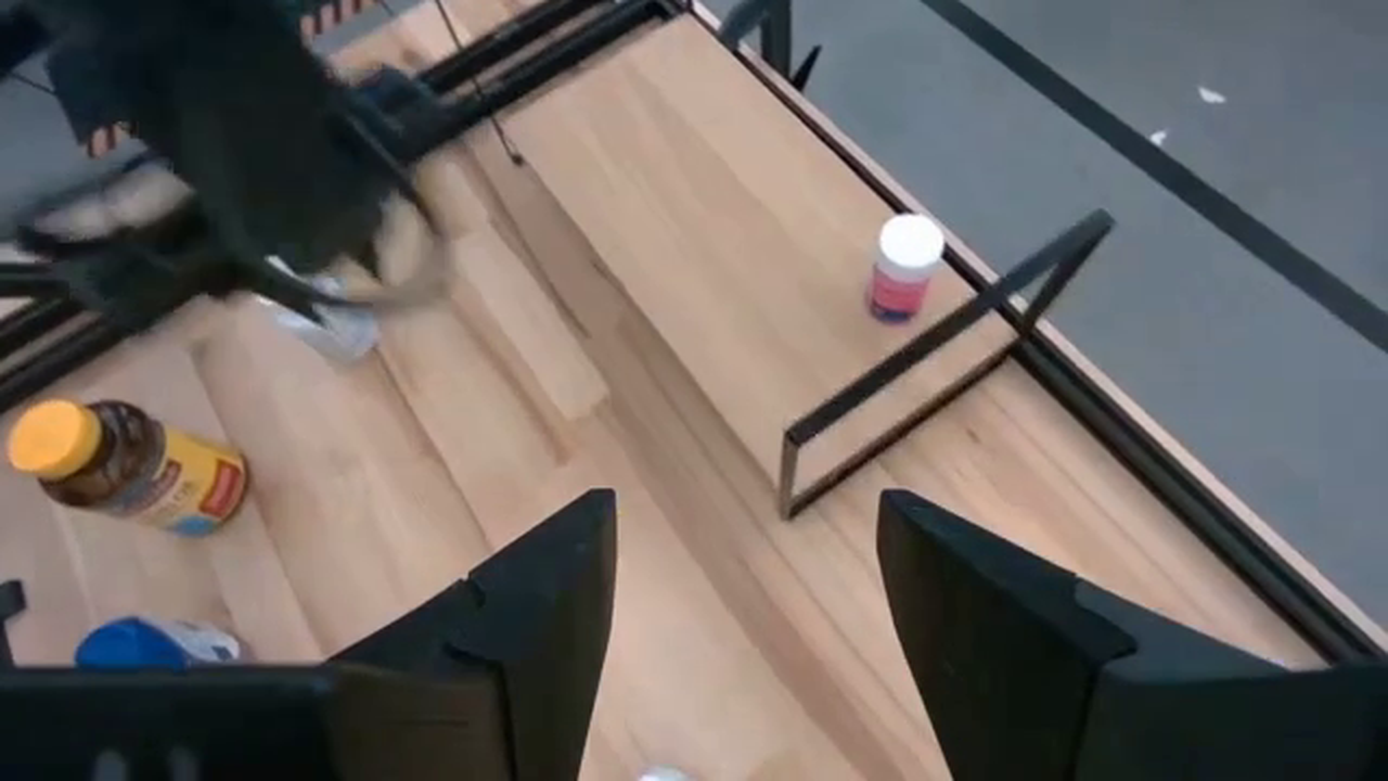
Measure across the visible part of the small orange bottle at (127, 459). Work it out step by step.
Actual span ~ 6.9 cm
Edges: (114, 515), (140, 412)
Apparent span = sqrt((140 - 114)**2 + (515 - 412)**2) = 106 px
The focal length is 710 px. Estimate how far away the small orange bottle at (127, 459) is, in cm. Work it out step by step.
Depth = focal length * actual span / apparent span = 710 * 6.9 / 106 = 46.2 cm
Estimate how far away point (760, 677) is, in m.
0.456
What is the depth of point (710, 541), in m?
0.493
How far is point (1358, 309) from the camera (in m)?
1.370
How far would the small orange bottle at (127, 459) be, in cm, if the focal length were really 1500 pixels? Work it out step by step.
Depth = focal length * actual span / apparent span = 1500 * 6.9 / 106 = 97.6 cm
